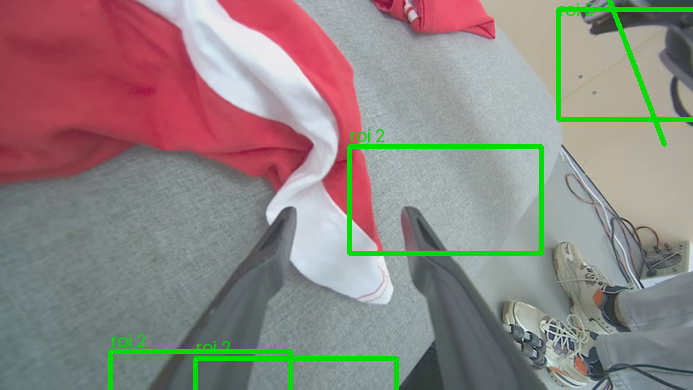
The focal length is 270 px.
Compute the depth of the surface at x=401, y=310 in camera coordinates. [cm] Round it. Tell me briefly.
The surface at x=401, y=310 sits about 16 cm away.

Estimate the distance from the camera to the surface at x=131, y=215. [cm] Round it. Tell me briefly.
Depth: 12 cm.

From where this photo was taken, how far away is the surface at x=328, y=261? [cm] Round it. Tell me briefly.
Estimated at 14 cm.

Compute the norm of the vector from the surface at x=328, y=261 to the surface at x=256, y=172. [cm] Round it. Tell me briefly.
It comes to 6 cm.

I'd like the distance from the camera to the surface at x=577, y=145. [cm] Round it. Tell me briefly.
About 95 cm from the camera.

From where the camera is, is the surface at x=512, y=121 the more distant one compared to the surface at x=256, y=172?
yes

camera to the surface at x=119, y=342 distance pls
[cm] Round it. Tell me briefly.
Depth: 10 cm.

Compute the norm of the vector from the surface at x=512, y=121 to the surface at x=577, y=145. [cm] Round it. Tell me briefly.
About 93 cm, straight-line.

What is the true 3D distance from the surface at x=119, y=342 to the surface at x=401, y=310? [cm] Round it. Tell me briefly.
It's about 14 cm.

